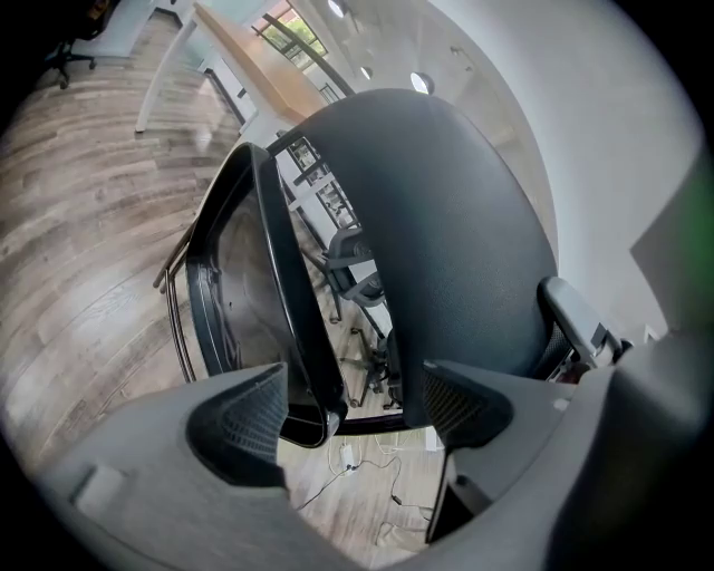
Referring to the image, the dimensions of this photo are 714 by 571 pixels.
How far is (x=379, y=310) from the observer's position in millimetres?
1864

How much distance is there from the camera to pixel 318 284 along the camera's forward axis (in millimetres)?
1354

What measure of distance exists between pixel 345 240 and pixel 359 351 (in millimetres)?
1038

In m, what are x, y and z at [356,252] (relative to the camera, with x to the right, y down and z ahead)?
(0.000, -0.171, 0.929)

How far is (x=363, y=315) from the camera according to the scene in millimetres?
1795

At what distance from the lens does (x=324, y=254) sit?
5.046 feet

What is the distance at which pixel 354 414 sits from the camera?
1.087 m

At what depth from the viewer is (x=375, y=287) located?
97.4cm

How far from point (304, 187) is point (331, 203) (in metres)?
0.330

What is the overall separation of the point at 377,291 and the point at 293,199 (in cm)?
113.8

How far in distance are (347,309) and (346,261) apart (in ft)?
2.547

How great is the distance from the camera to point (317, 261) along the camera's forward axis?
48.65 inches

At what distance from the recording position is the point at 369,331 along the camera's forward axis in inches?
70.31

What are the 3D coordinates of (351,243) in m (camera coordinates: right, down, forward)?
(-0.025, -0.223, 0.930)

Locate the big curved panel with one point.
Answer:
(446,234)

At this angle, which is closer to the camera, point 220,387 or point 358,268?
point 220,387
